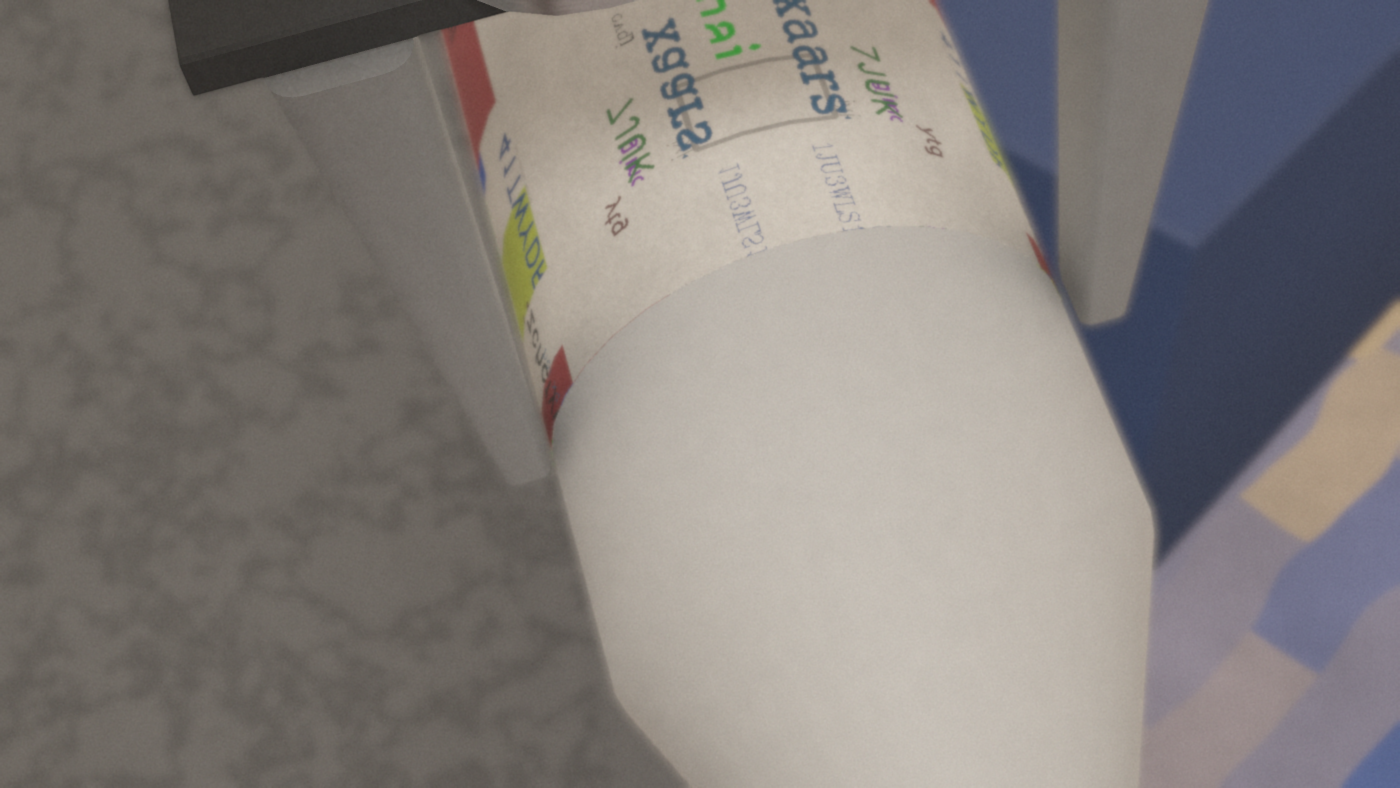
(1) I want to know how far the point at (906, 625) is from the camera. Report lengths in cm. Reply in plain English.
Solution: I'd say 28.6 centimeters.
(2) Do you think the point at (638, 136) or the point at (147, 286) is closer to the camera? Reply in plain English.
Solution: The point at (638, 136), by the look of it.
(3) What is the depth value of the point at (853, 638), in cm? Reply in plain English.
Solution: About 28.7 centimeters from the camera.
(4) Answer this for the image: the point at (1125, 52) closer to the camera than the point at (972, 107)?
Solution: yes
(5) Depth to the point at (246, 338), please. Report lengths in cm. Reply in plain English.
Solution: About 199.6 centimeters.
